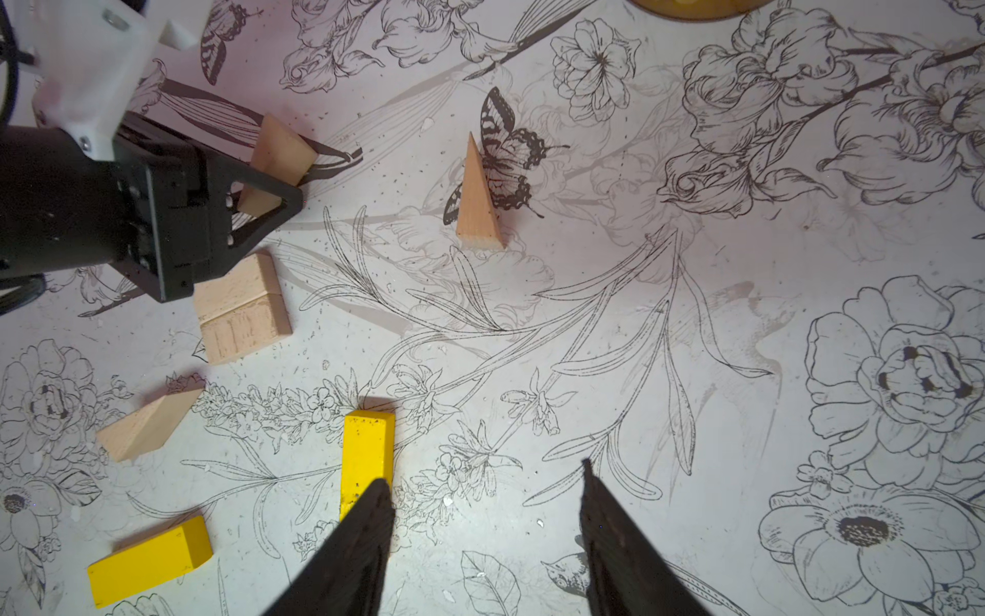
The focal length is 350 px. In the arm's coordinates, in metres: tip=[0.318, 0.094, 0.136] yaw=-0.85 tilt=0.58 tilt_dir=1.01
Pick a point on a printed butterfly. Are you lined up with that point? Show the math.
Printed butterfly: at (514, 150)
Where the gripper would land: (525, 406)
Gap right in the picture ≈ -0.006 m
Gap up in the picture ≈ 0.157 m
Picture right, in the arm's axes = (cos(yaw), sin(yaw)) = (cos(-0.85), sin(-0.85)) = (0.660, -0.751)
Picture up, in the arm's axes = (-sin(yaw), cos(yaw)) = (0.751, 0.660)
Move = gap right * picture right + gap up * picture up = -0.006 * (0.660, -0.751) + 0.157 * (0.751, 0.660) = (0.114, 0.108) m
Goal = tip + move = (0.318, 0.094) + (0.114, 0.108) = (0.432, 0.202) m
Distance to move = sqrt(0.114^2 + 0.108^2) = 0.157 m
Lined up (within 0.02 m)? 0.157 >= 0.02, so no
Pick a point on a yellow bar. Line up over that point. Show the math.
Yellow bar: at (172, 553)
Where the gripper would land: (525, 406)
Gap right in the picture ≈ -0.248 m
Gap up in the picture ≈ -0.103 m
Picture right, in the arm's axes = (cos(yaw), sin(yaw)) = (cos(-0.85), sin(-0.85)) = (0.660, -0.751)
Picture up, in the arm's axes = (-sin(yaw), cos(yaw)) = (0.751, 0.660)
Move = gap right * picture right + gap up * picture up = -0.248 * (0.660, -0.751) + (-0.103) * (0.751, 0.660) = (-0.241, 0.118) m
Goal = tip + move = (0.318, 0.094) + (-0.241, 0.118) = (0.077, 0.212) m
Distance to move = sqrt((-0.241)^2 + 0.118^2) = 0.268 m
Already lined up (within 0.02 m)? 0.268 >= 0.02, so no
